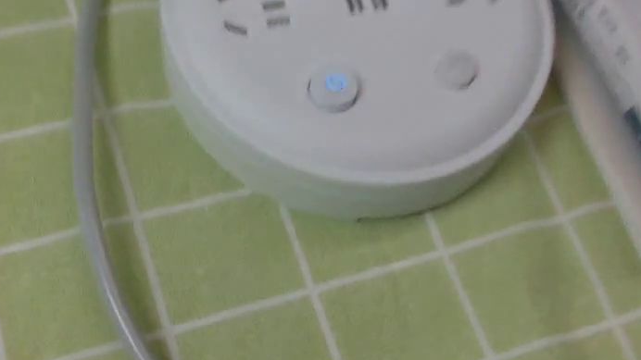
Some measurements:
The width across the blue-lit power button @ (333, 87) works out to 1.6 centimetres.
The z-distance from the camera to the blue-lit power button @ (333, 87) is 26.0 centimetres.
